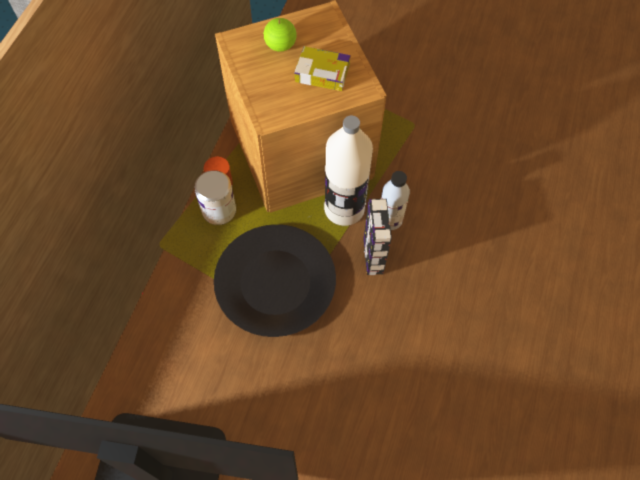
est. distance the can at x=215, y=197 to the bottle at x=396, y=198: 0.36 metres
distance the surface at x=244, y=327 to the surface at x=353, y=177: 0.36 metres
the box at x=377, y=236 distance from viewpoint: 1.26 metres
